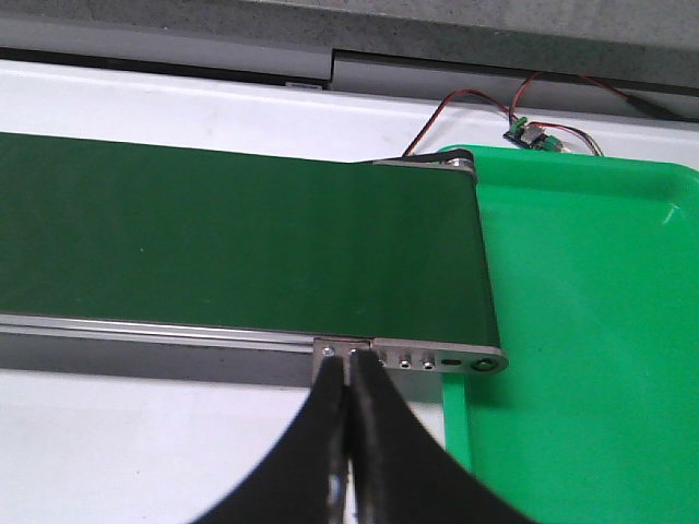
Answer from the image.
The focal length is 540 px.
Input: Depth of pixel 558,449 from the viewer?
Output: Approximately 0.341 meters.
Input: Depth of pixel 695,444 from the viewer?
Output: Approximately 0.350 meters.
Input: Depth of pixel 63,201 from the viewer?
Output: Approximately 0.354 meters.
Input: Depth of pixel 626,447 from the viewer?
Output: Approximately 0.345 meters.
Input: Depth of pixel 121,250 from the viewer?
Output: Approximately 0.334 meters.
Input: Depth of pixel 640,235 from the viewer?
Output: Approximately 0.465 meters.
Input: Guess how far pixel 262,218 is from the lens.
Output: 0.360 meters or so.
Input: Q: distance between pixel 121,250 and pixel 695,444?
Output: It's about 0.385 meters.
